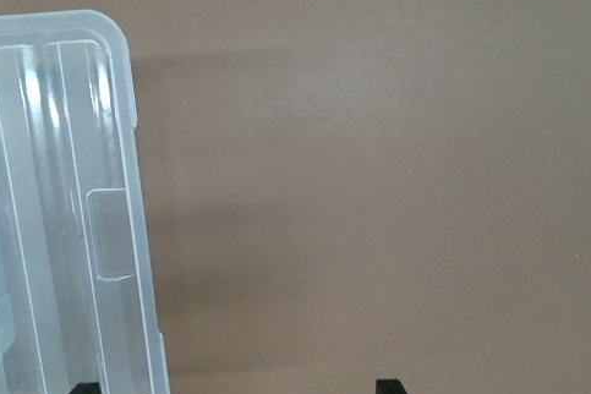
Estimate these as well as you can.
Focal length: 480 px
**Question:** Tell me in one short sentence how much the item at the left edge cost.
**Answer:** I can't tell its price from the photo.

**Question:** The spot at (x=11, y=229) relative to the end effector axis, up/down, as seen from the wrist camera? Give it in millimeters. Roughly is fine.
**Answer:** Up: 13 mm.

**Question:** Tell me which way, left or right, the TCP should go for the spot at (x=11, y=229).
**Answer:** Left.

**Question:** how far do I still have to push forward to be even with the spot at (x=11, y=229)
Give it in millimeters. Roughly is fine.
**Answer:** ~302 mm.

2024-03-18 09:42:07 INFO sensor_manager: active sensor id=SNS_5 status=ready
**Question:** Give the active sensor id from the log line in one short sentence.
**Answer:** The active sensor id is SNS_5.

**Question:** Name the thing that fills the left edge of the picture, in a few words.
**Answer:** A see-through container or its lid

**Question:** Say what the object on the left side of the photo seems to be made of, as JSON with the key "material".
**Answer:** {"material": "clear plastic"}

